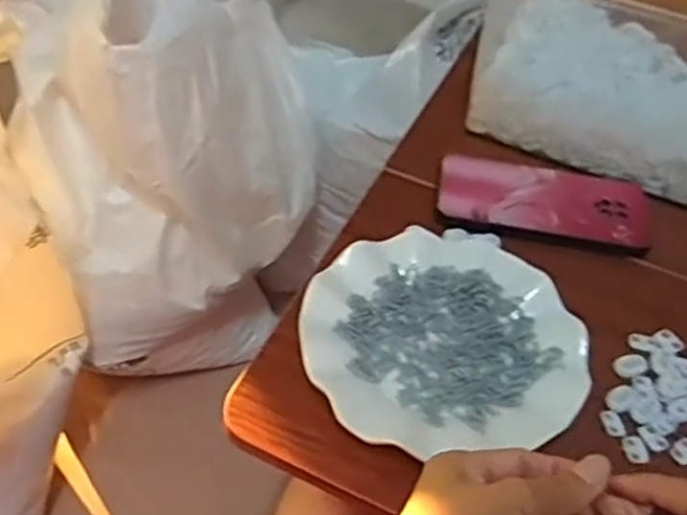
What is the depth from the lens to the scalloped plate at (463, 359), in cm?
50.3
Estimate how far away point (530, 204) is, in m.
0.586
